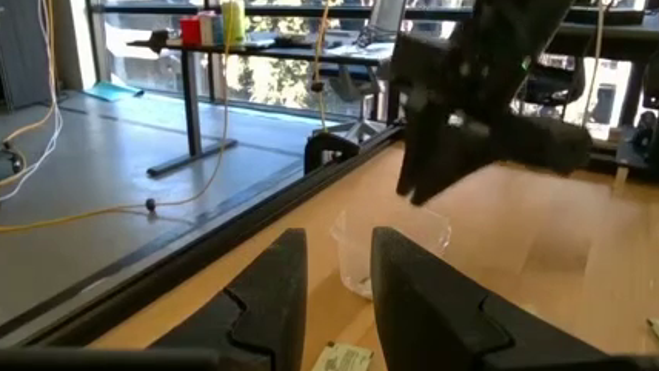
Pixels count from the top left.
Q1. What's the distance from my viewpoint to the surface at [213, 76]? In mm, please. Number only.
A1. 3997

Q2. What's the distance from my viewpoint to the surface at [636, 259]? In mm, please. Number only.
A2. 495

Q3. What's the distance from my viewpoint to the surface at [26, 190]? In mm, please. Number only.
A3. 2585

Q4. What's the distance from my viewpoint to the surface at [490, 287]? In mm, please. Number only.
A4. 439

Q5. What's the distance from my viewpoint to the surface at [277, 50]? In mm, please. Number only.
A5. 2167

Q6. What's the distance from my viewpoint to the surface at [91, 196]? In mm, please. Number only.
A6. 2561

